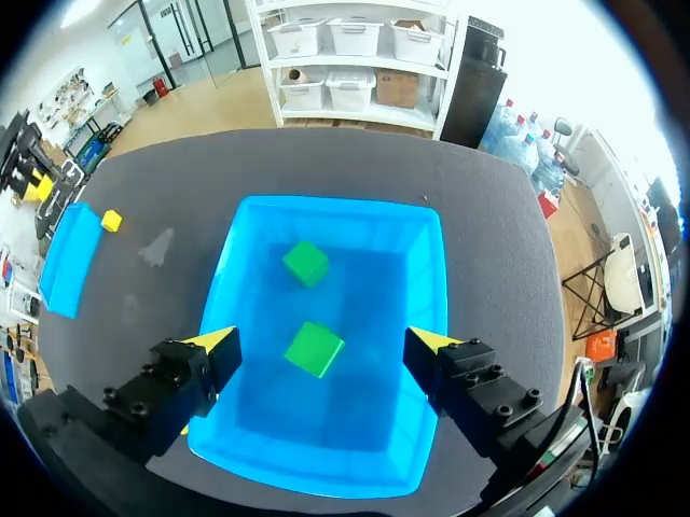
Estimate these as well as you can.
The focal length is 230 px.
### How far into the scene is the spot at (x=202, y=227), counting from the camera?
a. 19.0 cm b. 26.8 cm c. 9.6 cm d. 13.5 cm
b

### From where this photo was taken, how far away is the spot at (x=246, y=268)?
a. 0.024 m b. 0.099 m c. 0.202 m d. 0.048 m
c

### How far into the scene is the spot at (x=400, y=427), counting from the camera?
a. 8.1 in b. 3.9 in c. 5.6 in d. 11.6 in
c

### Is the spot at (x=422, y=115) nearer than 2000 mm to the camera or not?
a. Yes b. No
a

